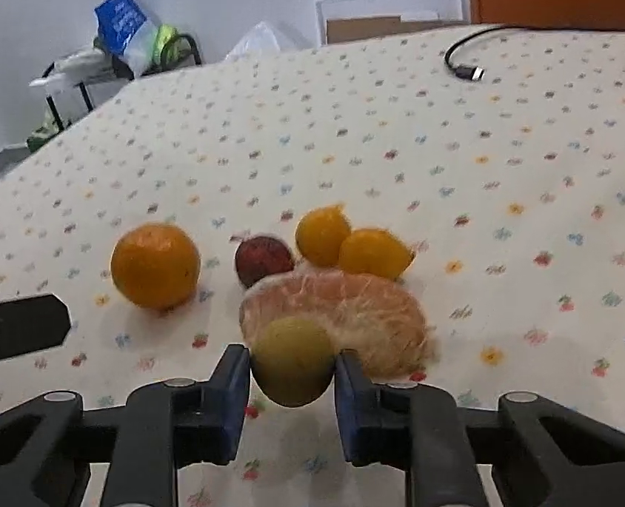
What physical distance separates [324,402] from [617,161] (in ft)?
0.64

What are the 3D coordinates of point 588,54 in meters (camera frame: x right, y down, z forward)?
(0.218, -0.154, 0.376)

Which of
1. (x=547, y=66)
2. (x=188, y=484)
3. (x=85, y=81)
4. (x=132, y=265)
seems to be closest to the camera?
(x=188, y=484)

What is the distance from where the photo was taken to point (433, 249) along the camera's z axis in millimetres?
232

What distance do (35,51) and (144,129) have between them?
6.851ft

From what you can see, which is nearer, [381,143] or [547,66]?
[381,143]

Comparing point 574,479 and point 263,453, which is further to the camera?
point 263,453

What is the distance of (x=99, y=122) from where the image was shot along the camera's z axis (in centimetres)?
47.1

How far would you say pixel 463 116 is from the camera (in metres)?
0.33

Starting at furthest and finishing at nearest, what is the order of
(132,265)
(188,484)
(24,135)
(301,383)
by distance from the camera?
(24,135), (132,265), (188,484), (301,383)

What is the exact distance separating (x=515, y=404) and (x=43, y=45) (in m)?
2.43

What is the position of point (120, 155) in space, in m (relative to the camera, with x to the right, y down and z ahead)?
(-0.144, -0.073, 0.394)

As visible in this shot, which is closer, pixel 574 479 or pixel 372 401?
pixel 574 479

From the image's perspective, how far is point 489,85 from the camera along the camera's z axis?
35.8 centimetres

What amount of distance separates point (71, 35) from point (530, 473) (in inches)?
91.19

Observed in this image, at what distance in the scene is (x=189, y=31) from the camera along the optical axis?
1811 millimetres

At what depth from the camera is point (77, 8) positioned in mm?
1873

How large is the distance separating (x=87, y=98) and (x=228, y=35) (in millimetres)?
732

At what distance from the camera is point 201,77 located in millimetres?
513

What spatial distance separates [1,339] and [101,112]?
1.282 feet

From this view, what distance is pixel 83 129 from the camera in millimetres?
466

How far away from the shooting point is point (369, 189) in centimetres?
28.3

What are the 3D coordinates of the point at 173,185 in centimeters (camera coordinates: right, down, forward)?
(-8.6, -4.2, 33.3)
